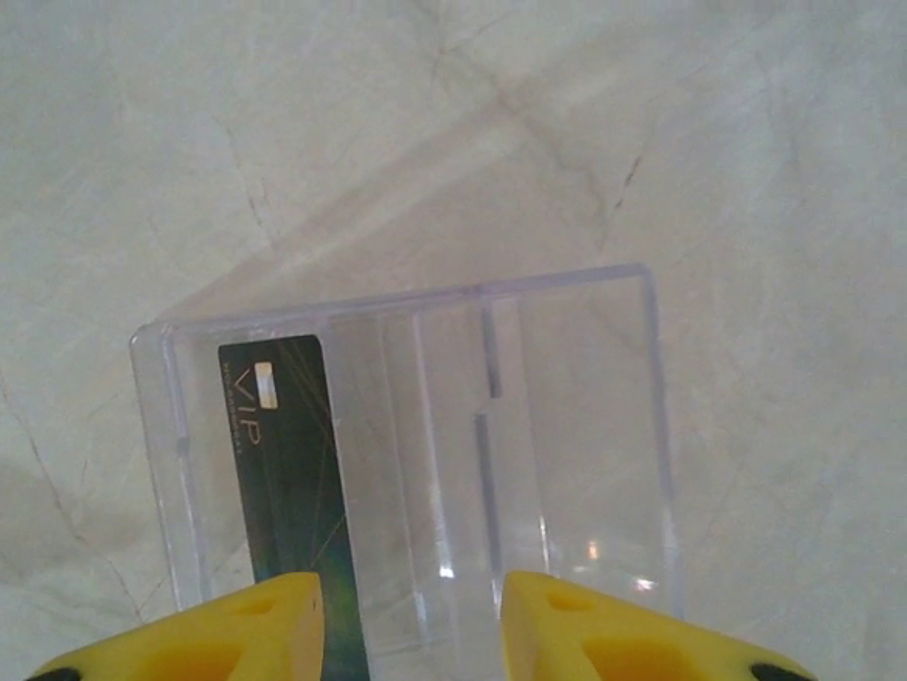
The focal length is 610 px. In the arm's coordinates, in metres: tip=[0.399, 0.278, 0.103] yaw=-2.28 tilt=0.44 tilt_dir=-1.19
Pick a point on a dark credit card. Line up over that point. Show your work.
Dark credit card: pixel (291, 498)
Spot straight below the gripper: (346, 475)
Offset right in the image ≈ -0.016 m
Offset up in the image ≈ 0.002 m
Image right, in the arm's axes = (cos(yaw), sin(yaw)) = (cos(-2.28), sin(-2.28)) = (-0.651, -0.759)
Image up, in the arm's axes = (-sin(yaw), cos(yaw)) = (0.759, -0.651)
Move = offset right × image right + offset up × image up = -0.016 × (-0.651, -0.759) + 0.002 × (0.759, -0.651) = (0.012, 0.011) m
New position = tip + move = (0.399, 0.278) + (0.012, 0.011) = (0.411, 0.289) m
Distance to move = √(0.012² + 0.011²) = 0.016 m
Lined up before the move (within 0.02 m)? 0.016 < 0.02, so yes
